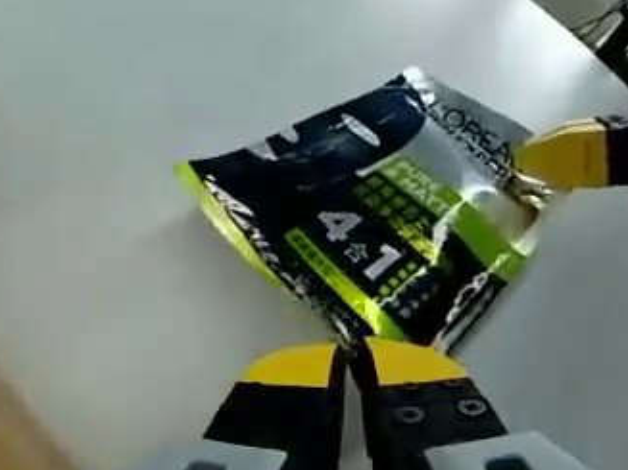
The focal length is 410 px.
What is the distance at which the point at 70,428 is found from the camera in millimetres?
118

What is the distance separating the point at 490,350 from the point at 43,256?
0.673ft

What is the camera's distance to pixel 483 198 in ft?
0.554

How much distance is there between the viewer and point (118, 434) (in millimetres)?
123

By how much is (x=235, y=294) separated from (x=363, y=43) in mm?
217

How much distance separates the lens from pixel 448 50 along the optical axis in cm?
31.3

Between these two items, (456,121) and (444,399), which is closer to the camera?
(444,399)

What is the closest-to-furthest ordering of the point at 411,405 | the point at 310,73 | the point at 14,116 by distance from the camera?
the point at 411,405, the point at 14,116, the point at 310,73

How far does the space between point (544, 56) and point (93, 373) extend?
495 mm

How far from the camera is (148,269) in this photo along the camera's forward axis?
0.519ft

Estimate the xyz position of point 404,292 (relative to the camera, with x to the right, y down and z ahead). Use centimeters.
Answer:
(3.2, 2.1, 14.3)

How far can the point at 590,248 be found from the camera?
0.233 meters

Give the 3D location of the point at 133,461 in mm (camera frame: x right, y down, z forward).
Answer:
(-66, 84, 120)

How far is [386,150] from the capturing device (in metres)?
0.176

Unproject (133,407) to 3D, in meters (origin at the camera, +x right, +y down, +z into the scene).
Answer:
(-0.067, 0.066, 0.130)

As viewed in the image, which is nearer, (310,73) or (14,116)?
(14,116)

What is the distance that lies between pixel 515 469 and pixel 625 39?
33.25 inches

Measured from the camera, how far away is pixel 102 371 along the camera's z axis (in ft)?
0.436

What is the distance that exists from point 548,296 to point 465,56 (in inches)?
8.93

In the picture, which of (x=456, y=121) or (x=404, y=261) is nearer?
(x=404, y=261)

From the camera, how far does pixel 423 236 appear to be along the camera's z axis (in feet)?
0.507

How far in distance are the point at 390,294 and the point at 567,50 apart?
0.487 meters

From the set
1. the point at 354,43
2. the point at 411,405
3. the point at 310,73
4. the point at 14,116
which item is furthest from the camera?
the point at 354,43
